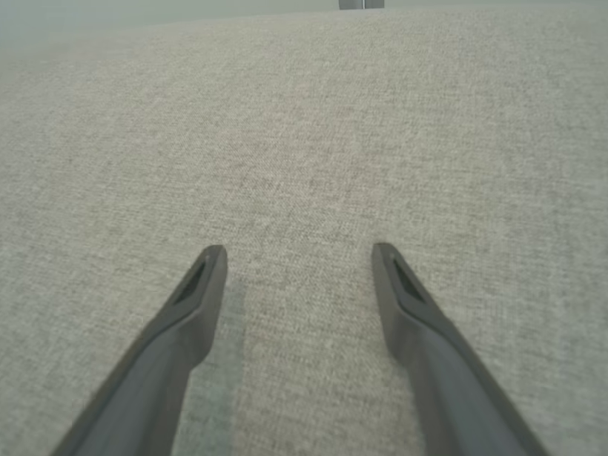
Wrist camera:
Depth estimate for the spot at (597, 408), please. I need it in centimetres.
8.1 centimetres
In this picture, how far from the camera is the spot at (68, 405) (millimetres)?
97 millimetres
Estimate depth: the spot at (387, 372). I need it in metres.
0.091 metres
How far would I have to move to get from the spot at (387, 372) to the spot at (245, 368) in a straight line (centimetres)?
3.6 centimetres
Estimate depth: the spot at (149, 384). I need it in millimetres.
64 millimetres
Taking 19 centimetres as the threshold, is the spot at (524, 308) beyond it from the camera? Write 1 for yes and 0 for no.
0
